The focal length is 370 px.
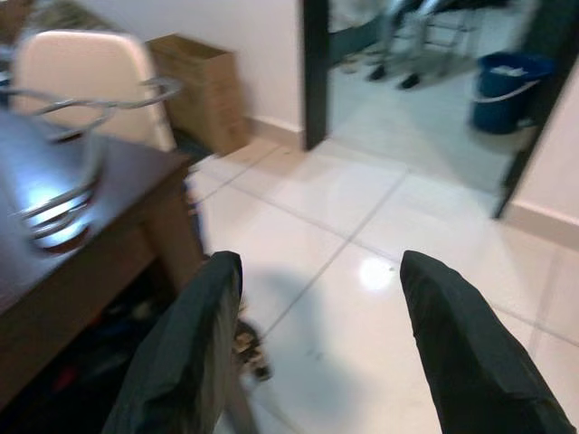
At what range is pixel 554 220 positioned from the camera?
1.082m

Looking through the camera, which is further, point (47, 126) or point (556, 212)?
point (556, 212)

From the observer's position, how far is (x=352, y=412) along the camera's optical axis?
0.808m

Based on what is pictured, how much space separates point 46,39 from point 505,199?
1202 millimetres

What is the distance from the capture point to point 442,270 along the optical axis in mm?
92

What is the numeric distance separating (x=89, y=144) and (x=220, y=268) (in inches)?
11.41

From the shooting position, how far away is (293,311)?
1.001 metres

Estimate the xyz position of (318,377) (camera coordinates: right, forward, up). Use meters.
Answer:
(0.064, 0.866, -0.381)

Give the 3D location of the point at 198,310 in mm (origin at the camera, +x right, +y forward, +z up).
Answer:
(-19, 74, -19)

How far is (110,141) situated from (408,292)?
0.302 meters

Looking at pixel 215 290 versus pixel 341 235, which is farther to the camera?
pixel 341 235

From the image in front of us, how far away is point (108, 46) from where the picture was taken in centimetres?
44.9

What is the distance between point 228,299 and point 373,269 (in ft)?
3.439

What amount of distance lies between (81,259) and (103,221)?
0.091 feet

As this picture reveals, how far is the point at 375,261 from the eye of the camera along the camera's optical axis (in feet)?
3.644

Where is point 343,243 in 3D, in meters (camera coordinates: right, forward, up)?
(0.164, 1.169, -0.087)

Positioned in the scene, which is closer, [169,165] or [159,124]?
[169,165]

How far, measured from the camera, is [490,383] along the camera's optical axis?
6.4 cm

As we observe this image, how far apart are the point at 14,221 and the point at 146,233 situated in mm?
84

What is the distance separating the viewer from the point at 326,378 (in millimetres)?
863

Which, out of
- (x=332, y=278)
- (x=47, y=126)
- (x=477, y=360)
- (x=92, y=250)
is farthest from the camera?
(x=332, y=278)

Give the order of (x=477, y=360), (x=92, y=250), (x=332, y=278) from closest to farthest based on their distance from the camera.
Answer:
(x=477, y=360) < (x=92, y=250) < (x=332, y=278)

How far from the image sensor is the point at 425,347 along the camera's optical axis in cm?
8.5
